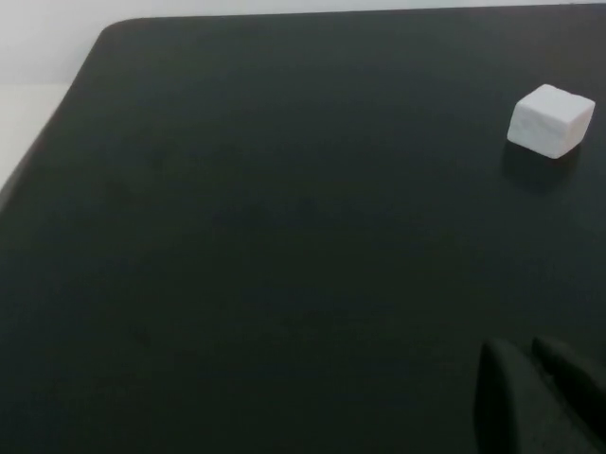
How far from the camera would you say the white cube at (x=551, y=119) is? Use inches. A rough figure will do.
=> 14 inches
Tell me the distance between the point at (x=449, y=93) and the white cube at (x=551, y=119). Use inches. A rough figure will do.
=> 4 inches
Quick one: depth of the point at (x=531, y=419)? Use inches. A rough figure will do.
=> 3 inches
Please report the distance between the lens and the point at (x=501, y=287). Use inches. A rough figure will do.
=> 11 inches
